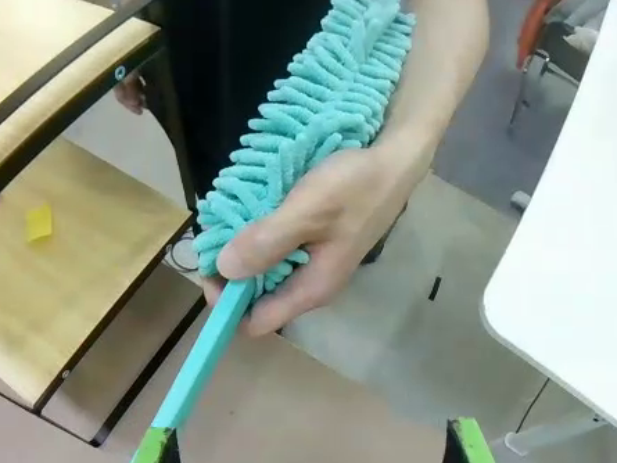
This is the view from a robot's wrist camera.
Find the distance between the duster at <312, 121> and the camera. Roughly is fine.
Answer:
Roughly 27 centimeters.
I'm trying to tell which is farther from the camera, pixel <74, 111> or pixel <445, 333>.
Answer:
Pixel <445, 333>.
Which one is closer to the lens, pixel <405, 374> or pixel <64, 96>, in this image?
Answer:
Pixel <64, 96>.
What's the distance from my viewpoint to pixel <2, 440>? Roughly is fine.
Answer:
Roughly 43 centimeters.
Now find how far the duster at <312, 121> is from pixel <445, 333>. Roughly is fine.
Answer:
Roughly 135 centimeters.
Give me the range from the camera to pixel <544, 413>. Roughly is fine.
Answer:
Roughly 139 centimeters.
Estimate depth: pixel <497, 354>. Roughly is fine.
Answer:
Roughly 148 centimeters.
